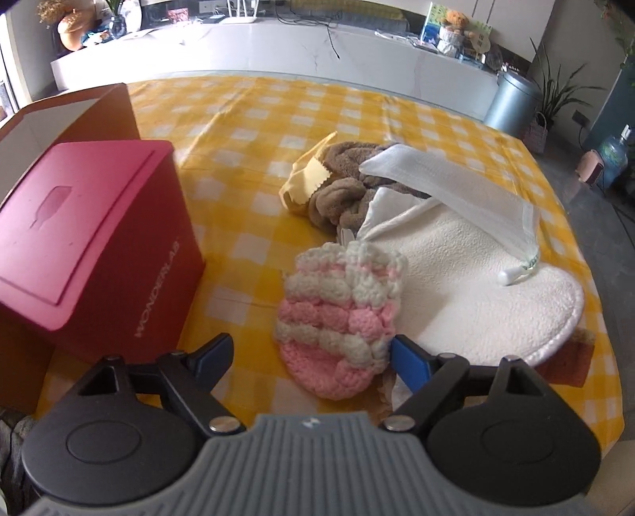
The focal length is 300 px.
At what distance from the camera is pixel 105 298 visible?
0.105m

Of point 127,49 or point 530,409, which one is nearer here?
point 530,409

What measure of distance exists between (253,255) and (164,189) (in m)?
0.104

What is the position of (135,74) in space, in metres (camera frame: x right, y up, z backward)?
(-1.123, 1.221, -1.323)

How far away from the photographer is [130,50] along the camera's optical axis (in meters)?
1.177

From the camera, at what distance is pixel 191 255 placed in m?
0.199

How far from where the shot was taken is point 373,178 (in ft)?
0.768

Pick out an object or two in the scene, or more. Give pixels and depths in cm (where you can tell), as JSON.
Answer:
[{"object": "white terry cloth", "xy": [468, 278], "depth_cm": 17.5}, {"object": "white mesh pouch", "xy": [449, 187]}, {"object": "yellow cloth", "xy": [306, 187], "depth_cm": 25.4}, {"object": "brown fuzzy cloth", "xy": [341, 199], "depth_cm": 21.9}, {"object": "red box", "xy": [87, 222], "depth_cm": 10.5}]

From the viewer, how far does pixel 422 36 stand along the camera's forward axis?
1.197 meters

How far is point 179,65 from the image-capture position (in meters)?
1.305

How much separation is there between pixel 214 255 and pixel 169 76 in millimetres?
1703

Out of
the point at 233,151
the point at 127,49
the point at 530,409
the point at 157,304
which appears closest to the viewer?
the point at 530,409

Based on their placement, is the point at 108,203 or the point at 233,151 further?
the point at 233,151

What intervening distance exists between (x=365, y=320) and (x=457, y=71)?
5.306ft

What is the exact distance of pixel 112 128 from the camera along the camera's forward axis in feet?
0.662

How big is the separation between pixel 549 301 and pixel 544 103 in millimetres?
1882

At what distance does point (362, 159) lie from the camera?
24.9 centimetres

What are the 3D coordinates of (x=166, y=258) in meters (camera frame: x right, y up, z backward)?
(-0.086, 0.005, -0.161)
